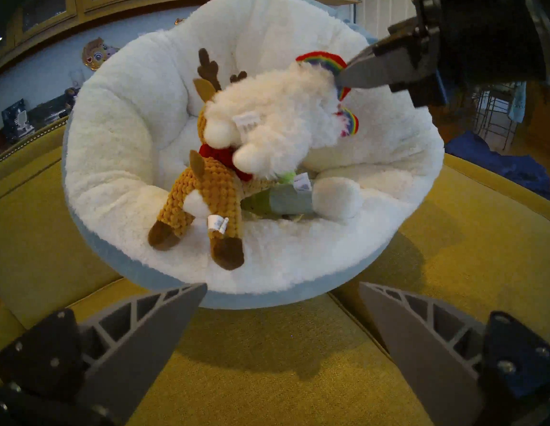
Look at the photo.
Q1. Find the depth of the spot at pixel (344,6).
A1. 79.2 inches

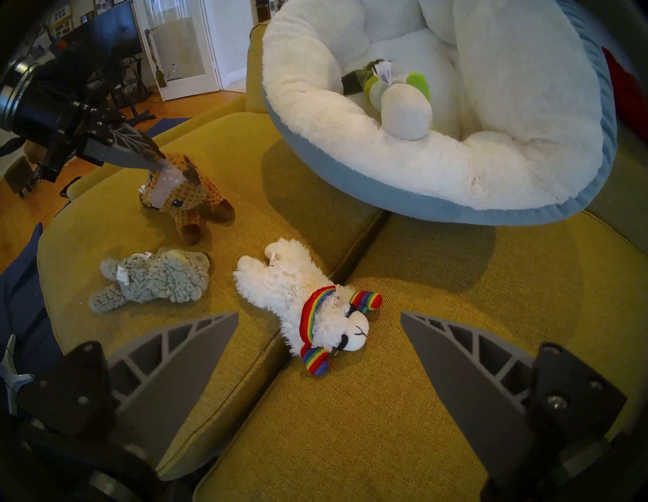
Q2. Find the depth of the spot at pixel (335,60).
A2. 14.7 inches

